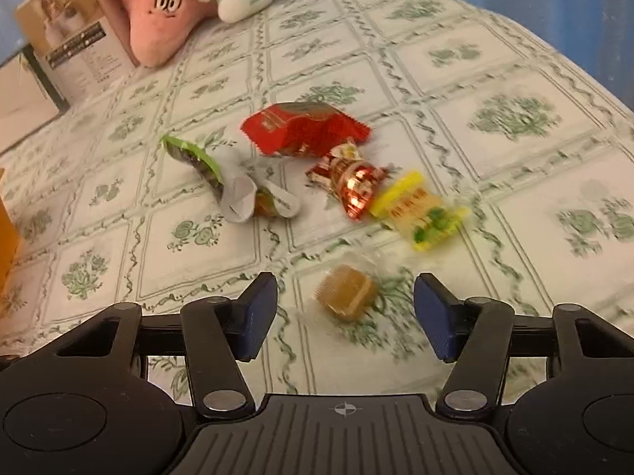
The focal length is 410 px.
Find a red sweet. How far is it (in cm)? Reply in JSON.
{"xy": [289, 129], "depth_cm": 22.4}
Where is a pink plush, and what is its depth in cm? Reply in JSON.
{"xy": [163, 7], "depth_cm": 46.9}
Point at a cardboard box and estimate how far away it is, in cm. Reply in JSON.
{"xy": [75, 25], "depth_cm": 45.1}
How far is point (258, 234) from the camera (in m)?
0.22
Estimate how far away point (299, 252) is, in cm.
20.6
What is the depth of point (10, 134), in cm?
49.6
